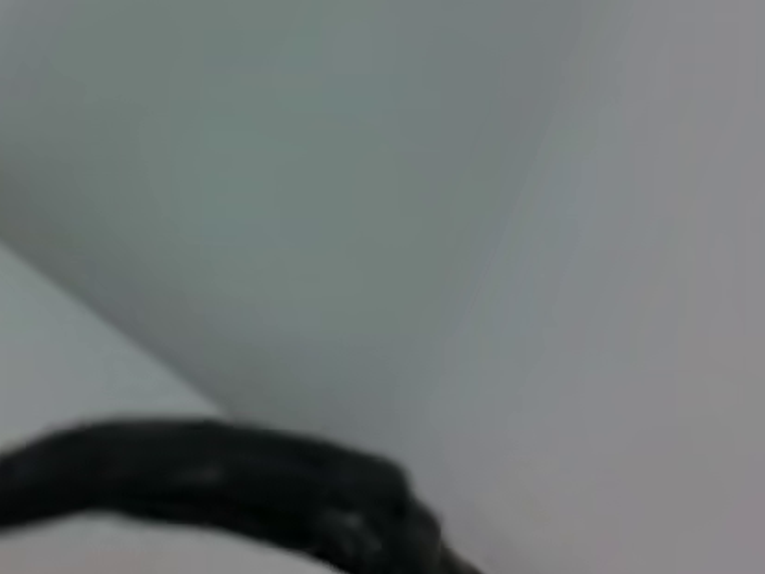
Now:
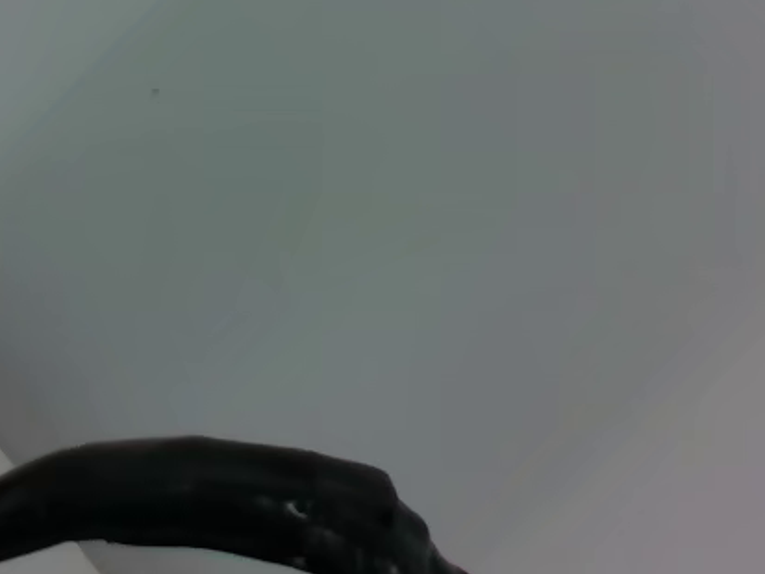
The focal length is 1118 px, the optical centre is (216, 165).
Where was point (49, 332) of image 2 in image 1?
[68, 165]
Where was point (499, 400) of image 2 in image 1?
[456, 79]
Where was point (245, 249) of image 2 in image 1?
[203, 28]
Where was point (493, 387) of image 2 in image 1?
[447, 69]
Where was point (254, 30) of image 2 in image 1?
out of view
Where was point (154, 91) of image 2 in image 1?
out of view
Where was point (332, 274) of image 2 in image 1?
[281, 22]
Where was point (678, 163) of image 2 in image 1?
out of view
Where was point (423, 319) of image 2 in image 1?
[369, 31]
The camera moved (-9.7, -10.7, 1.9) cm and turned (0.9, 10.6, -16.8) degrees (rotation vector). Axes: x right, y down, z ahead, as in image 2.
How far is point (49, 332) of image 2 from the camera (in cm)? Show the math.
Match in image 1: (68, 165)
Lens distortion: small
With the camera's turn undone = (68, 165) rotated by (-0.9, -10.6, 16.8) degrees = (-143, 107)
Parallax in y = 107 - 332 = -225 px
Pixels from centre = 107 - 165 = -58 px
Depth = (focal length · move down - pixels from centre · move ahead) / parallax = (1118 · (-10.7) - (-58) · 1.9) / (-225) = (-11962.6 - (-110.2)) / (-225) = -11852.4 / (-225) = 52.7 cm
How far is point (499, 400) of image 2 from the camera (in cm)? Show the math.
Match in image 1: (456, 79)
Lens distortion: small
With the camera's turn undone = (456, 79) rotated by (-0.9, -10.6, 16.8) degrees = (260, 140)
Parallax in y = 140 - 400 = -260 px
Pixels from centre = 140 - 165 = -25 px
Depth = (focal length · move down - pixels from centre · move ahead) / parallax = (1118 · (-10.7) - (-25) · 1.9) / (-260) = (-11962.6 - (-47.5)) / (-260) = -11915.1 / (-260) = 45.8 cm
